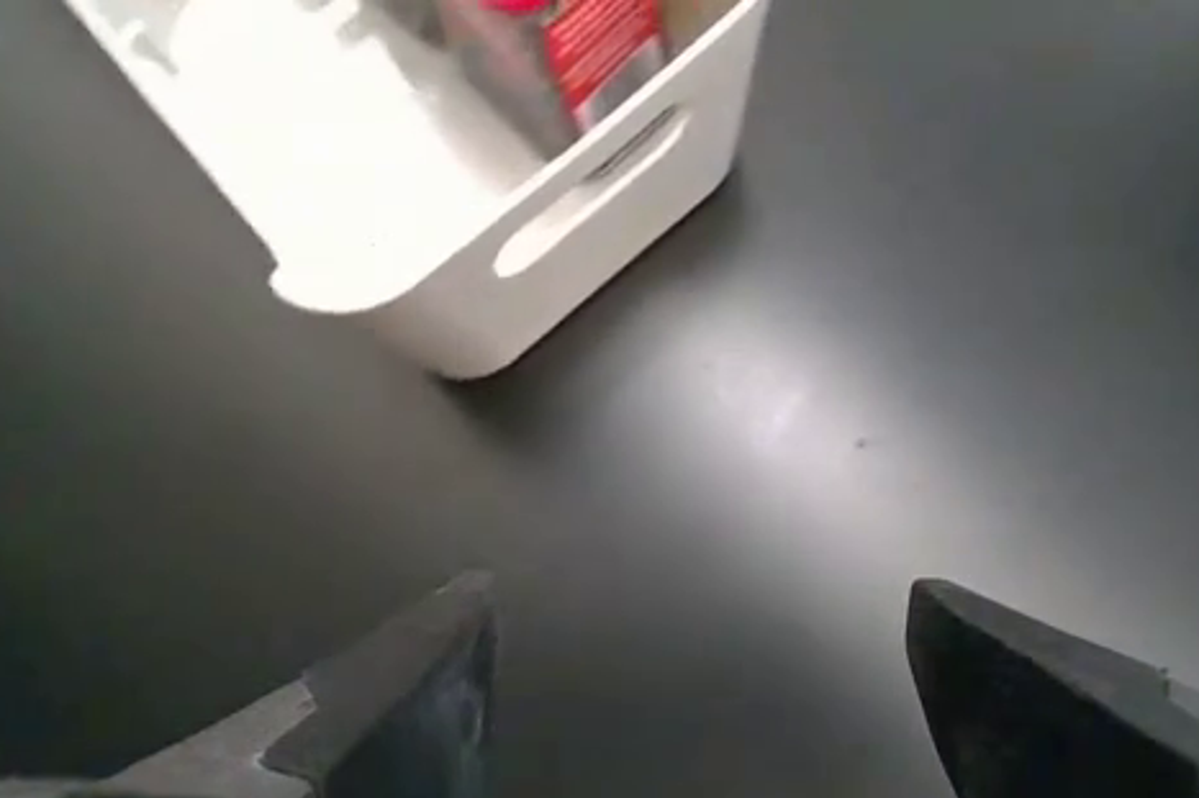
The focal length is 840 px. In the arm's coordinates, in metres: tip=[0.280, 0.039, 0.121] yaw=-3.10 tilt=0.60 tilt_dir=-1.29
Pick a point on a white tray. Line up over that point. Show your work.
White tray: at (494, 247)
Where the gripper would land: (742, 632)
Error right in the picture ~ -0.049 m
Error up in the picture ~ 0.081 m
Picture right, in the arm's axes = (cos(yaw), sin(yaw)) = (cos(-3.10), sin(-3.10)) = (-0.999, -0.042)
Picture up, in the arm's axes = (-sin(yaw), cos(yaw)) = (0.042, -0.999)
Move = error right * picture right + error up * picture up = -0.049 * (-0.999, -0.042) + 0.081 * (0.042, -0.999) = (0.052, -0.079) m
Target = tip + move = (0.280, 0.039) + (0.052, -0.079) = (0.332, -0.040) m
Distance to move = sqrt(0.052**2 + (-0.079)**2) = 0.095 m
Already lined up (within 0.02 m)? 0.095 >= 0.02, so no
